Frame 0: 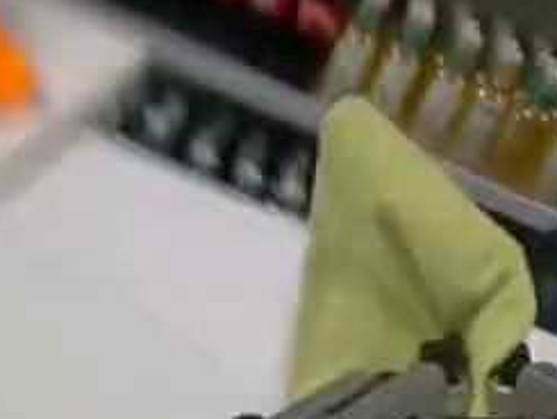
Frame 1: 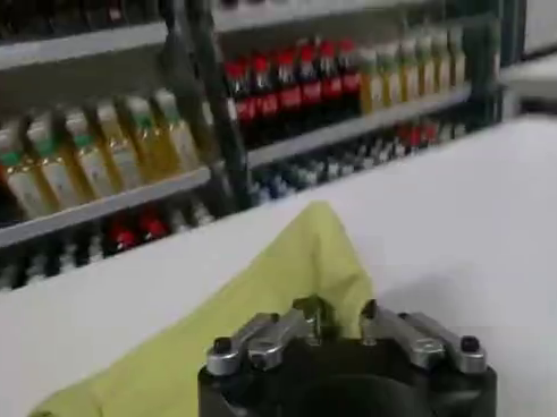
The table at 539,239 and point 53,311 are 0.5 m apart.
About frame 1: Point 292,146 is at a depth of 1.1 m.
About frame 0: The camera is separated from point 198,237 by 0.6 m.
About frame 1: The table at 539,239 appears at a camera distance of 0.4 m.
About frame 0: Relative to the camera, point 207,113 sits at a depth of 1.3 m.
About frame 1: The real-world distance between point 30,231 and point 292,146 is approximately 0.7 m.
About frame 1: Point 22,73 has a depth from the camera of 1.1 m.
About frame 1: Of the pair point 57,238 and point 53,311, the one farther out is point 57,238.
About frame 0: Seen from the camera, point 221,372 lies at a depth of 0.5 m.
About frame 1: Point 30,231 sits 0.9 m from the camera.
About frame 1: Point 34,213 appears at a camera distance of 0.9 m.
